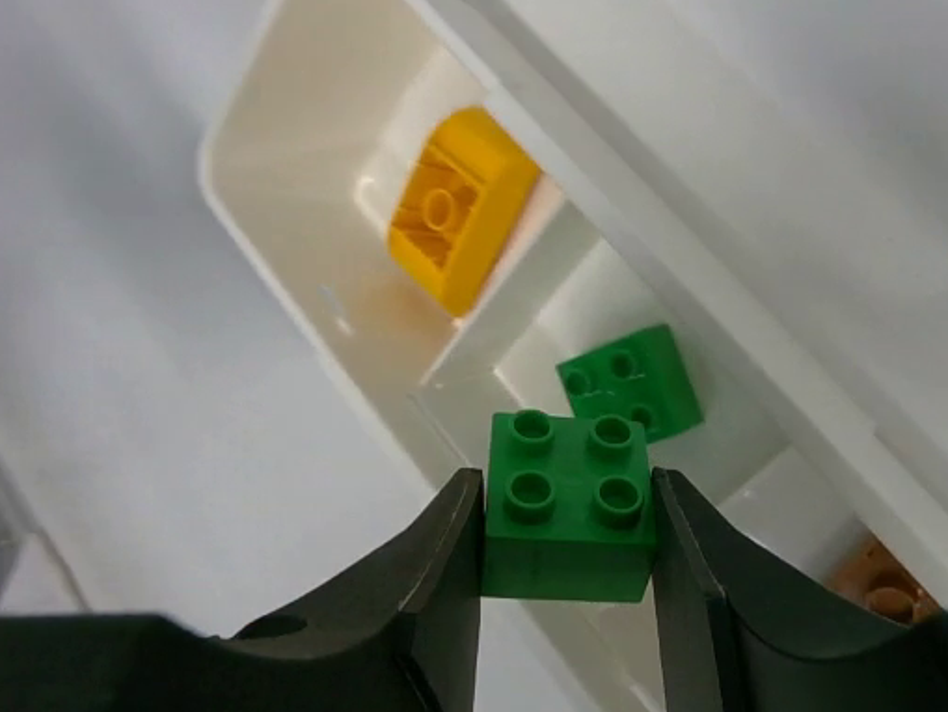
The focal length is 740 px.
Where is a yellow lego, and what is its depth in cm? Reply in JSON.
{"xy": [472, 178], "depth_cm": 22.8}
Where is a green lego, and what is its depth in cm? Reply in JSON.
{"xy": [572, 535], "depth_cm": 12.7}
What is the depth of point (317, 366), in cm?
30.7
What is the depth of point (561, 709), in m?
0.270
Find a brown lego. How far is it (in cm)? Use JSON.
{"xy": [870, 578], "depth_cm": 19.7}
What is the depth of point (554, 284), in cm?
23.5
